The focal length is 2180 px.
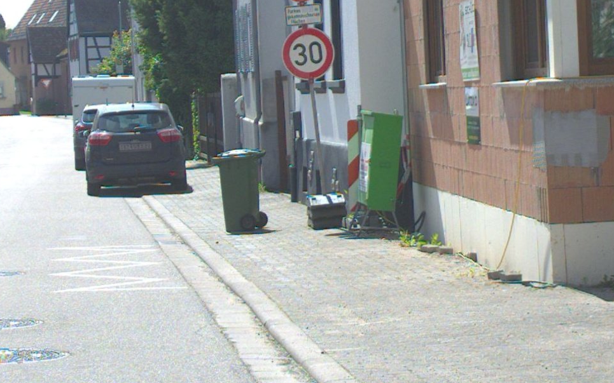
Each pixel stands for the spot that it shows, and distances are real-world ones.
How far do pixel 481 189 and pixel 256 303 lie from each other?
3740 millimetres

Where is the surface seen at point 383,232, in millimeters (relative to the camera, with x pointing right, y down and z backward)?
(801, 423, -22679)

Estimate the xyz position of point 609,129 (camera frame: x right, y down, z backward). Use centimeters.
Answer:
(218, -45, -1582)

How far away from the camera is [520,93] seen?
1749cm

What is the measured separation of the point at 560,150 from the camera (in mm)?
15842

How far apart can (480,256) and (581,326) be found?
673 centimetres

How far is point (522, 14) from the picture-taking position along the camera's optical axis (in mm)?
17600

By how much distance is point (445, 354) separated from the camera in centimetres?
1275

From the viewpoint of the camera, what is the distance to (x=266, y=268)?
1985cm

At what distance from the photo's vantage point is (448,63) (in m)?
22.1

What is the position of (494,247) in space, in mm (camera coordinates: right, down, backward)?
(1656, 491, -19316)

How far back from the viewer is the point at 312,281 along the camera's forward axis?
713 inches

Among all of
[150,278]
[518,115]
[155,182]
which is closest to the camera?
[518,115]

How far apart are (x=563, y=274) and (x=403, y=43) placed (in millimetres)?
8594

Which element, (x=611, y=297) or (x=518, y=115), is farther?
(x=518, y=115)

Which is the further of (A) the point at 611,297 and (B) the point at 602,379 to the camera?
(A) the point at 611,297

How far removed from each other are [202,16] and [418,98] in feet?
91.8

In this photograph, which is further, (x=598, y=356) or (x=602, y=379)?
(x=598, y=356)

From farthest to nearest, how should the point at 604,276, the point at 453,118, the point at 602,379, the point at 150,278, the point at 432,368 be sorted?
1. the point at 453,118
2. the point at 150,278
3. the point at 604,276
4. the point at 432,368
5. the point at 602,379

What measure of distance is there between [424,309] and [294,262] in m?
5.40

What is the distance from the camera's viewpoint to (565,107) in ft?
51.8

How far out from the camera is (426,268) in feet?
61.6

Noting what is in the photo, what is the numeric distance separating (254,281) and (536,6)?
3.30 metres
